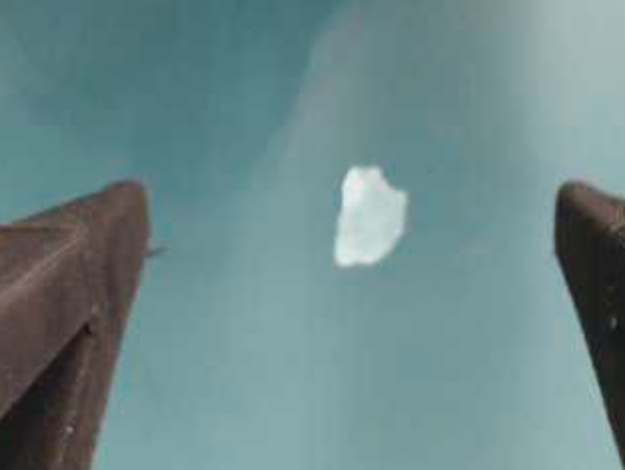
the pale scrap @ <370, 215> - width (metres): 0.012
length of the pale scrap @ <370, 215> (metres): 0.019
depth at the pale scrap @ <370, 215> (metres): 0.230
